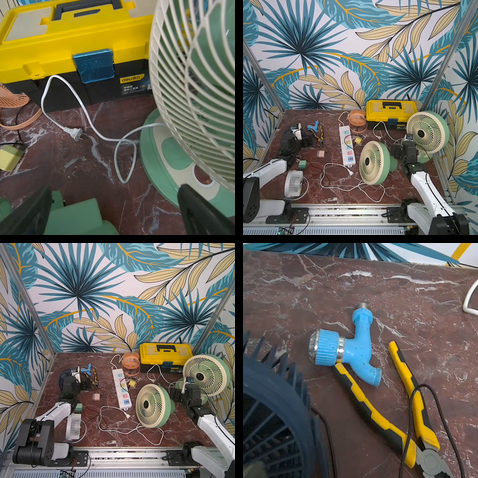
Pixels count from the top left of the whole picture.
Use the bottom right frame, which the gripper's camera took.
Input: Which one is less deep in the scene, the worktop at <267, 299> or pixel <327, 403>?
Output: pixel <327, 403>
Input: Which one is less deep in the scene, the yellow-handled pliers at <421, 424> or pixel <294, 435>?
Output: pixel <294, 435>
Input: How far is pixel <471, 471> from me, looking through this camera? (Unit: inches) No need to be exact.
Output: about 9 in
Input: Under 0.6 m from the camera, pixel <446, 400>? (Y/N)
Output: Y
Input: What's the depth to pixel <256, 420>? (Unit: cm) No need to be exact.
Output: about 13 cm
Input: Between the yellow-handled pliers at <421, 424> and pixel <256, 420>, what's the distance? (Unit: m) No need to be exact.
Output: about 0.16 m
